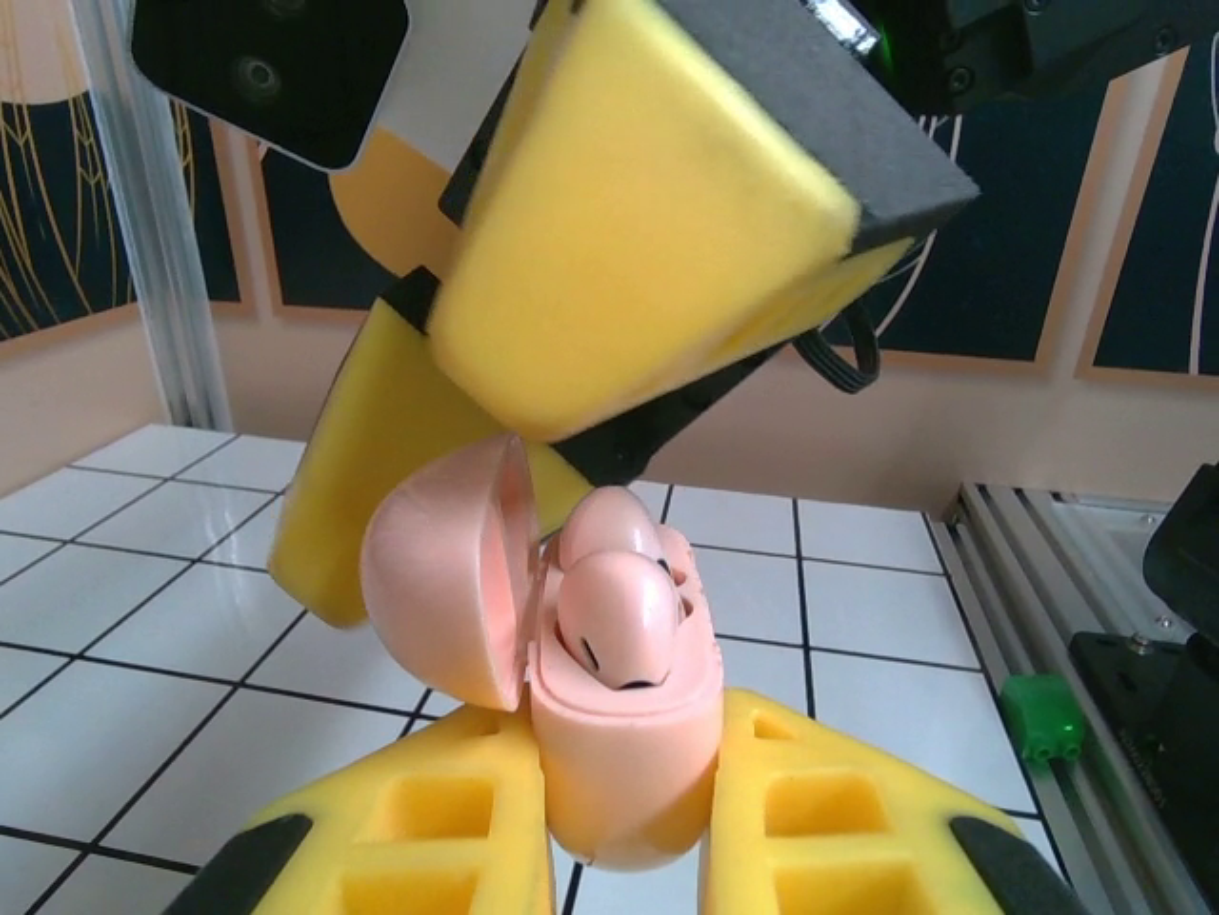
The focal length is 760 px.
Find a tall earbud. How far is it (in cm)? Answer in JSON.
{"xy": [616, 595], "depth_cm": 7.5}
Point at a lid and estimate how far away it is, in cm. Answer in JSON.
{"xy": [450, 538], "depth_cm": 7.2}
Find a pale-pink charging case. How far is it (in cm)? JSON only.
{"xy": [454, 576], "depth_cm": 7.0}
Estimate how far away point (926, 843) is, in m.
0.06
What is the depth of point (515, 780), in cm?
6.8
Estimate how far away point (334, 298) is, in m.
0.69
